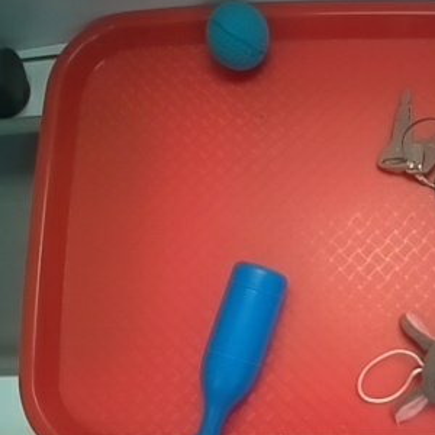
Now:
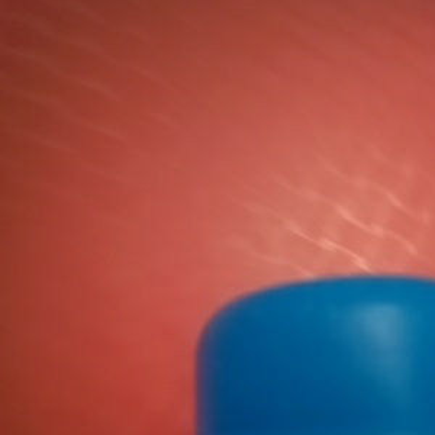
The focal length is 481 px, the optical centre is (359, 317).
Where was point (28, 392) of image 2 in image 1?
[176, 276]
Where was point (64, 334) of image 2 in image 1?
[193, 261]
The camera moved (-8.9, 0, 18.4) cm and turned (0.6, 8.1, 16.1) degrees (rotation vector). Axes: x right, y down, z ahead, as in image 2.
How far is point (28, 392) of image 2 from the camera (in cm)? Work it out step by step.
In image 1: (176, 276)
Lens distortion: too large to triangulate
Depth by eye ≈ 9.8 cm
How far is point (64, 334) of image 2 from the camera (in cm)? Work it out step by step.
In image 1: (193, 261)
Lens distortion: too large to triangulate
Depth by eye ≈ 10.1 cm
